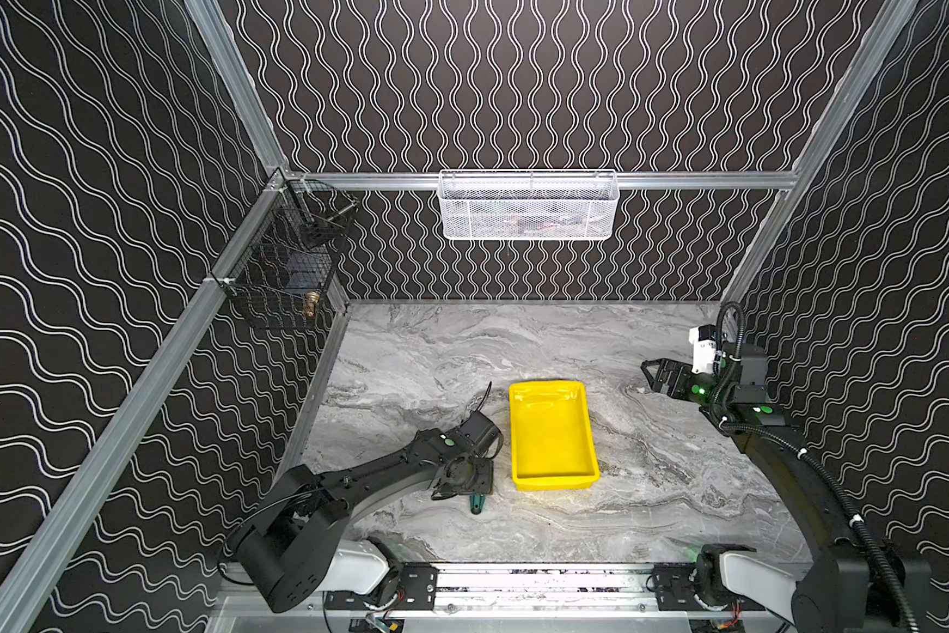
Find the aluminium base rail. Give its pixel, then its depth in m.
(460, 589), 0.767 m
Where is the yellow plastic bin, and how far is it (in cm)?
(552, 438), 93.5 cm
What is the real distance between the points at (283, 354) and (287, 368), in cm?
3.5
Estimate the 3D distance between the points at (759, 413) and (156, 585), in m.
0.940
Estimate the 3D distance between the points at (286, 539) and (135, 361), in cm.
37.3
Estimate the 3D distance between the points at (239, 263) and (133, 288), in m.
0.192
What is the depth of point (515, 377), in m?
1.068
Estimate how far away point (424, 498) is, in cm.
87.2
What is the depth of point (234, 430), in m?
0.807
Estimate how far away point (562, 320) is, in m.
1.201
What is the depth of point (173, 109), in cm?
65.2
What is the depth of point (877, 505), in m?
0.744
